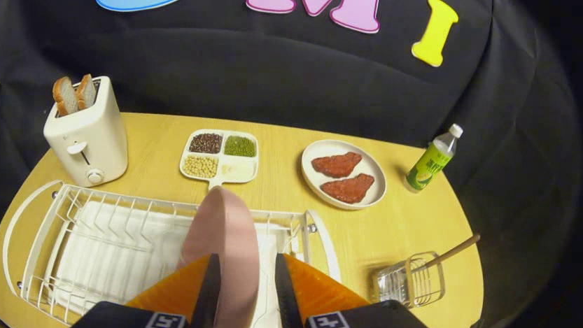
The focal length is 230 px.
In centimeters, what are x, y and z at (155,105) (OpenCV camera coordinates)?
(-37.9, -19.6, 54.6)

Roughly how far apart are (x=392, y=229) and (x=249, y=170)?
33.0 centimetres

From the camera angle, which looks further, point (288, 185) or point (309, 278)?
point (288, 185)

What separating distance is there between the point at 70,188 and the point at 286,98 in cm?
58.1

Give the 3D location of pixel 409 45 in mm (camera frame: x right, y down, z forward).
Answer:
(383, -409, 547)

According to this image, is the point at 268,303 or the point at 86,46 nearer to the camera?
the point at 268,303

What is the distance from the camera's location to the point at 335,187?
1.508 ft

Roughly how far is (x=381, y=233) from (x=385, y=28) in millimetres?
603

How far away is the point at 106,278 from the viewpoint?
0.218m

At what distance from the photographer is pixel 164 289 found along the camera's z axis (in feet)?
0.279

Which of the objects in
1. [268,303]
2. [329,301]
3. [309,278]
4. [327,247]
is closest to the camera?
[329,301]

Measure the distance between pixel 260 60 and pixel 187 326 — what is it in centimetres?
59.6

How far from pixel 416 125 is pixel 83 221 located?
1.082 m

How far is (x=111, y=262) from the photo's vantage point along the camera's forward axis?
241 mm

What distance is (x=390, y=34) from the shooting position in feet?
1.687

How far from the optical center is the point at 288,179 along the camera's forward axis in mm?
475

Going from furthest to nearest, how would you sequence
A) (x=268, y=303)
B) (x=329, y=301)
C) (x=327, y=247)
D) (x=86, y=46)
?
(x=86, y=46), (x=268, y=303), (x=327, y=247), (x=329, y=301)

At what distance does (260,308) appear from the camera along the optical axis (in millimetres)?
259

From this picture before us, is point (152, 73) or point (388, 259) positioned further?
point (152, 73)

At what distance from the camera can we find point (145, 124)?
0.500 meters

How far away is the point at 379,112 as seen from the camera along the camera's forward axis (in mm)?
735

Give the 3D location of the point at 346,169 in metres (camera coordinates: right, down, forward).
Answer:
(0.125, 0.014, 0.508)

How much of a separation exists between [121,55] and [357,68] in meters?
0.648
